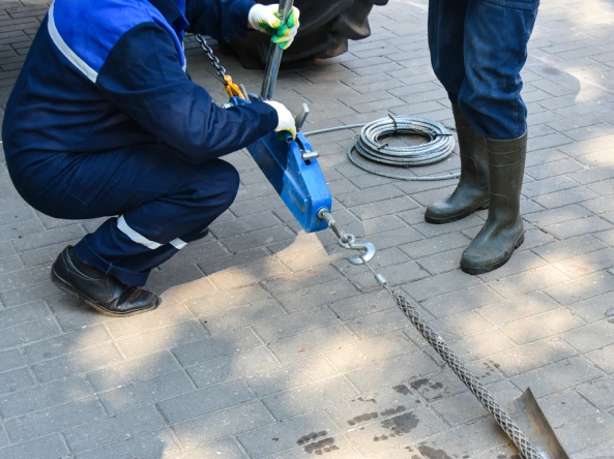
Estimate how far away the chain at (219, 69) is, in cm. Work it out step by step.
Edges: (193, 33), (244, 99)
Real size ≈ 30.8 cm
Size in pixels = √((244 − 193)² + (99 − 33)²) = 83 px
Focal length ≈ 980 px
Depth = focal length × real size ÷ size in pixels = 980 × 30.8 ÷ 83 = 363.7 cm
